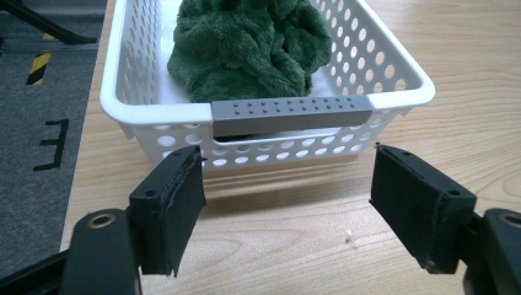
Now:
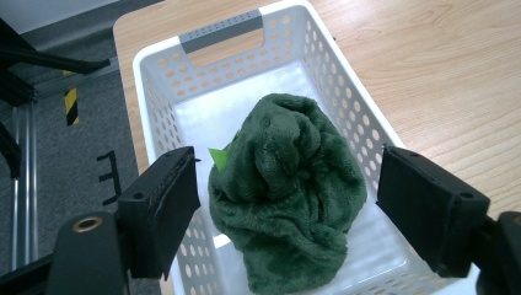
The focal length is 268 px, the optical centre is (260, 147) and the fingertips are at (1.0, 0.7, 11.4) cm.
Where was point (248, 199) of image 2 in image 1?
[215, 5]
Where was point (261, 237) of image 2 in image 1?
[216, 67]
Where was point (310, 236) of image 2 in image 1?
[268, 58]
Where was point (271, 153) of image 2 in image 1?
out of view
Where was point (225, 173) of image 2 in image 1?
out of view
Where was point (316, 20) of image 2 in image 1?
out of view
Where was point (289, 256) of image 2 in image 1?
[242, 79]
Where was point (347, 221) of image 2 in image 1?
[308, 67]
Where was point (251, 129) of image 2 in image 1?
out of view
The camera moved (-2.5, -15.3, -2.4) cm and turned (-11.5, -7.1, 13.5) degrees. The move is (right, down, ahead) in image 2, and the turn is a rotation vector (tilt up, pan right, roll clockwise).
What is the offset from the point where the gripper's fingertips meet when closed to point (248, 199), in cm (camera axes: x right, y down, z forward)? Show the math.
Same point in image 1: (215, 5)
Lens distortion: small
Corrected for the turn = (215, 5) rotated by (11.5, 7.1, -13.5) degrees = (203, -55)
Shift in y = -55 - 199 = -254 px
Pixels from centre = -55 - 147 = -202 px
Depth = (focal length * move down - pixels from centre * move ahead) / shift = (268 * (-15.3) - (-202) * (-2.4)) / (-254) = (-4100.4 - 484.8) / (-254) = -4585.2 / (-254) = 18.1 cm
Right of the camera = (x - centre x) * depth / focal length = (248 - 260) * 18.1 / 268 = -0.8 cm
Down from the camera = (y - centre y) * depth / focal length = (199 - 147) * 18.1 / 268 = 3.5 cm
Offset = (right, down, depth) - fingertips = (-0.8, 3.5, 18.1) - (1.0, 0.7, 11.4) = (-1.8, 2.8, 6.7) cm
Between the fingers? no
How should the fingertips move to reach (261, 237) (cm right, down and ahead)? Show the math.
Same point in image 1: (216, 67)
Lens distortion: small
Corrected for the turn = (216, 67) rotated by (11.5, 7.1, -13.5) degrees = (222, 16)
Shift in y = 16 - 237 = -221 px
Pixels from centre = 16 - 147 = -131 px
Depth = (focal length * move down - pixels from centre * move ahead) / shift = (268 * (-15.3) - (-131) * (-2.4)) / (-221) = (-4100.4 - 314.4) / (-221) = -4414.8 / (-221) = 20.0 cm
Right of the camera = (x - centre x) * depth / focal length = (261 - 260) * 20.0 / 268 = 0.1 cm
Down from the camera = (y - centre y) * depth / focal length = (237 - 147) * 20.0 / 268 = 6.7 cm
Offset = (right, down, depth) - fingertips = (0.1, 6.7, 20.0) - (1.0, 0.7, 11.4) = (-0.9, 6.0, 8.6) cm
Between the fingers? no
